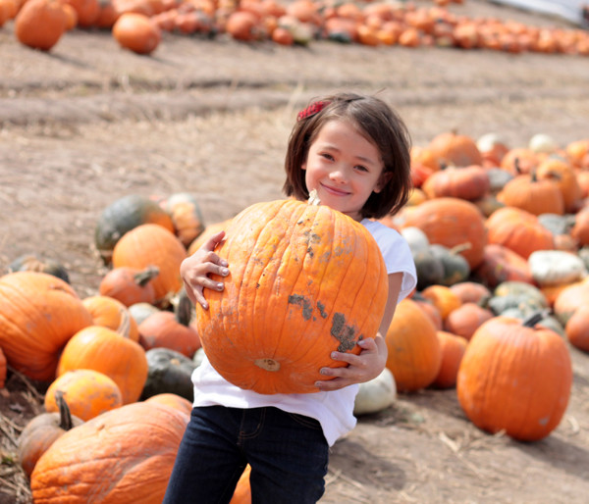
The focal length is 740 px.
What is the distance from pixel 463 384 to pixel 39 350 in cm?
284

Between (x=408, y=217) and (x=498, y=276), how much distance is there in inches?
42.2

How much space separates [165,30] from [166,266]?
9.89m

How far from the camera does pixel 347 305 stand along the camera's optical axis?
2256mm

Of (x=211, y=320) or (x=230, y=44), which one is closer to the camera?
(x=211, y=320)

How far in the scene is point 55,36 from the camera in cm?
1098

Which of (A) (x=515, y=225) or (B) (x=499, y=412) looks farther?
(A) (x=515, y=225)

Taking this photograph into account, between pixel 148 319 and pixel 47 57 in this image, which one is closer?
pixel 148 319

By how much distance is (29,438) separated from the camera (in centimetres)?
343

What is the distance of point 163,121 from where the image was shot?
10.0m

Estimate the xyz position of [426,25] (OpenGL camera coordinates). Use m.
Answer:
(3.62, 6.22, -20.28)

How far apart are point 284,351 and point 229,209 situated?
564cm

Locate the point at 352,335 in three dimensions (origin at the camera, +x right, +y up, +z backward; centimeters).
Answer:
(18, -26, -227)

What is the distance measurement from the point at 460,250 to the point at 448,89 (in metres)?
9.65

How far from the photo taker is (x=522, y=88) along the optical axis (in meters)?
17.9

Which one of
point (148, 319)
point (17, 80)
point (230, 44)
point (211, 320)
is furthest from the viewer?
point (230, 44)

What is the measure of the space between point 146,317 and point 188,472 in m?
2.58

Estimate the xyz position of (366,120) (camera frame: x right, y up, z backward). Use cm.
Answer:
(26, 48, -270)

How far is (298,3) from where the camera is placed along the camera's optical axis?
1761cm

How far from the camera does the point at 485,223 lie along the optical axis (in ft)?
27.0

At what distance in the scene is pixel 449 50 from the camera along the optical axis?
20.1 metres

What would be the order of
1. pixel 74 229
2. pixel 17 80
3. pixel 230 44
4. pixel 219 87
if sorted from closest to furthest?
1. pixel 74 229
2. pixel 17 80
3. pixel 219 87
4. pixel 230 44

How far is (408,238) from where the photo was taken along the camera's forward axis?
271 inches
